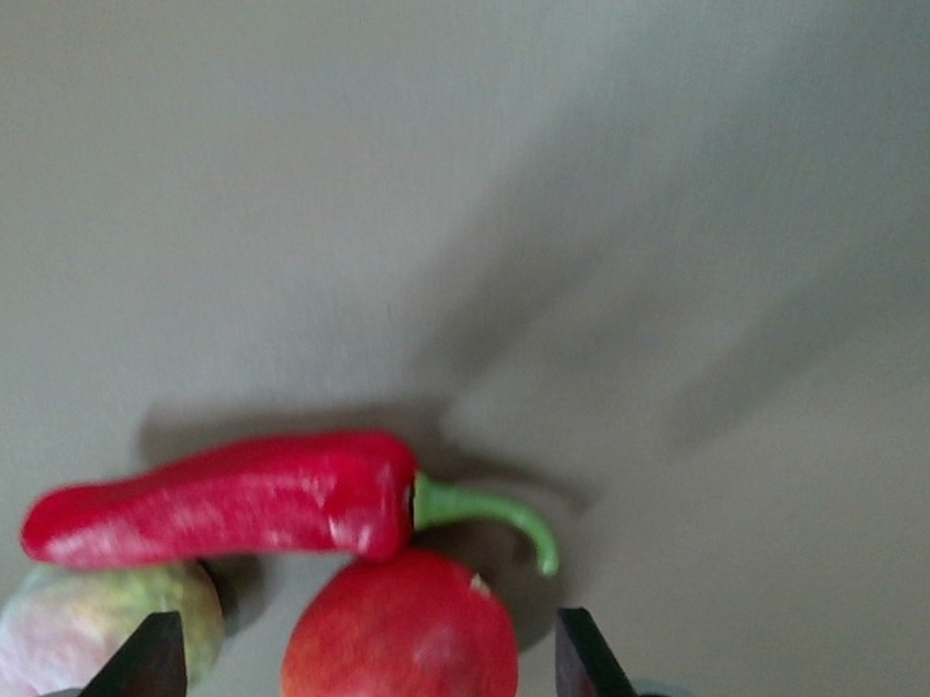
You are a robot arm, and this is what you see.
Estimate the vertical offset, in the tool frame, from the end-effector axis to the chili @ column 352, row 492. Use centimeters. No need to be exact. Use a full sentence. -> In the gripper's frame, the vertical correction needed to align with the chili @ column 352, row 492 is 3 centimeters up.
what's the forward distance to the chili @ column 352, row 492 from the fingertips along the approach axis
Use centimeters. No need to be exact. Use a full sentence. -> The fingertips would draw even with the chili @ column 352, row 492 after a forward move of 3 centimeters.
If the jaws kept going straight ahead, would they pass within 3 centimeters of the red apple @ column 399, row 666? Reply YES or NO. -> YES
